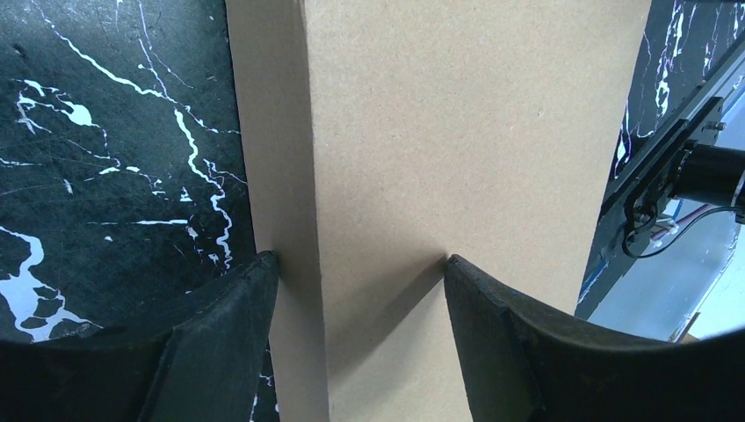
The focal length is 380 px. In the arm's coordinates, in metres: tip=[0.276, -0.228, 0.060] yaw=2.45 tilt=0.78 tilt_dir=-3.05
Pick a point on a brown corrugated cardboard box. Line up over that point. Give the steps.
Brown corrugated cardboard box: at (430, 110)
Spot straight below the gripper: (359, 259)
Gap right in the picture: about 0.015 m
Gap up in the picture: about 0.058 m
Picture right, in the arm's axes = (cos(yaw), sin(yaw)) = (cos(2.45), sin(2.45)) = (-0.770, 0.638)
Picture up, in the arm's axes = (-sin(yaw), cos(yaw)) = (-0.638, -0.770)
Move = gap right * picture right + gap up * picture up = 0.015 * (-0.770, 0.638) + 0.058 * (-0.638, -0.770) = (-0.049, -0.035) m
Target = tip + move = (0.276, -0.228) + (-0.049, -0.035) = (0.227, -0.263) m
Distance to move = sqrt((-0.049)^2 + (-0.035)^2) = 0.060 m
Lined up before the move (within 0.02 m)? 0.060 >= 0.02, so no
